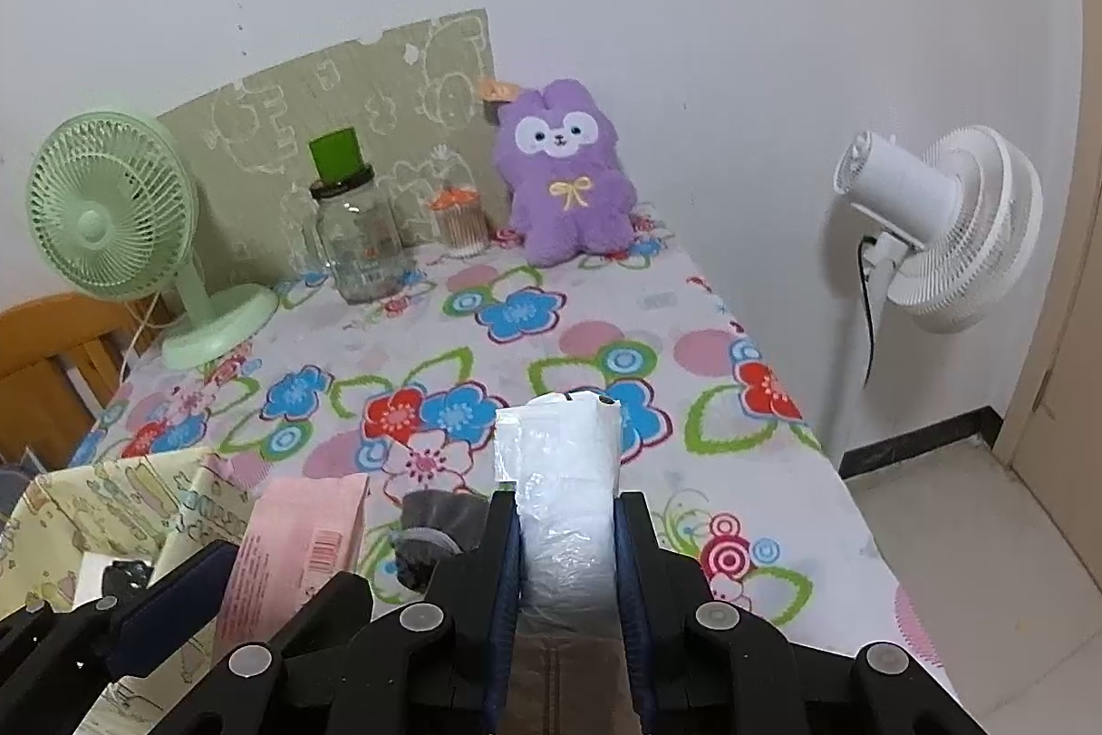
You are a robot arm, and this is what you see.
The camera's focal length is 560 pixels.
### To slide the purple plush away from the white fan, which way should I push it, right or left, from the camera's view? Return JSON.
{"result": "left"}

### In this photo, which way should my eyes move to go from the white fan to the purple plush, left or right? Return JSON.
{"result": "left"}

